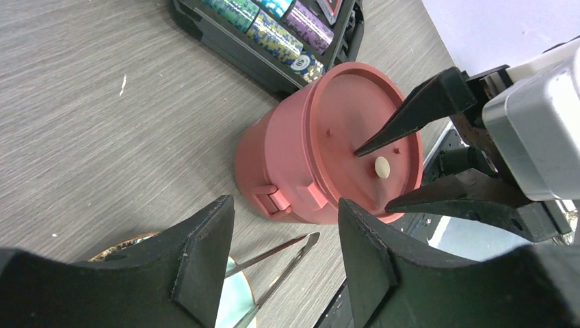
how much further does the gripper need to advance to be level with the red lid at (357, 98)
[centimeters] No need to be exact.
14 cm or so.
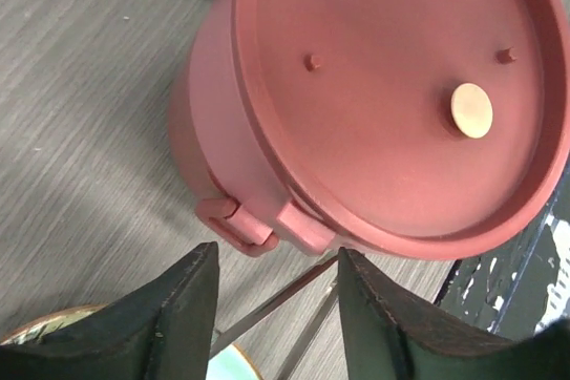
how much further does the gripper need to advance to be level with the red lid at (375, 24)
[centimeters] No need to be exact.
7 cm or so.
